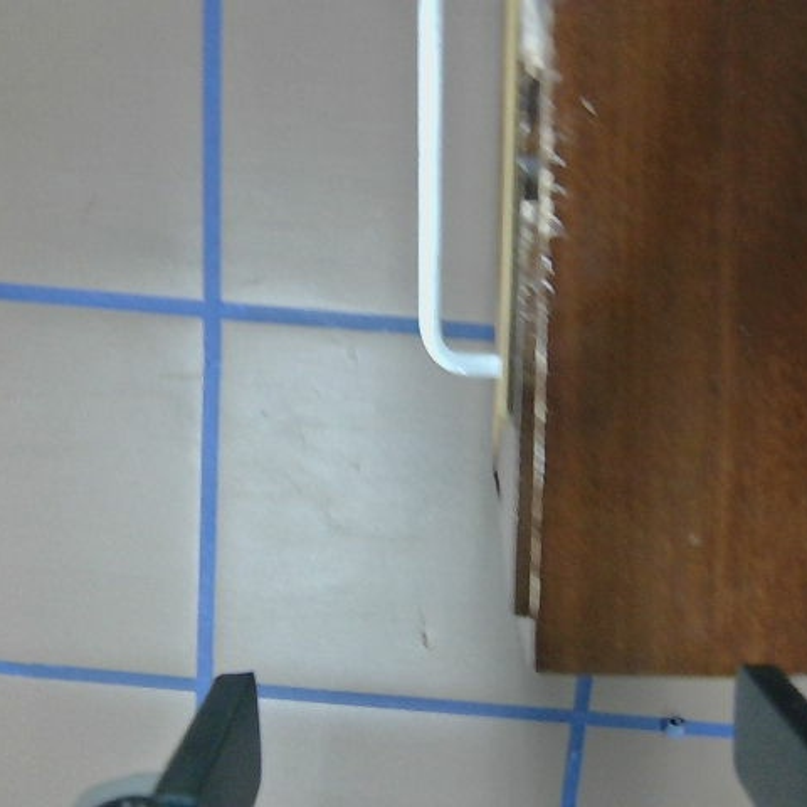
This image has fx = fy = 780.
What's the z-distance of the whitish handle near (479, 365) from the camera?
12.4 inches

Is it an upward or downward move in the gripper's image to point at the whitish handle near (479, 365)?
up

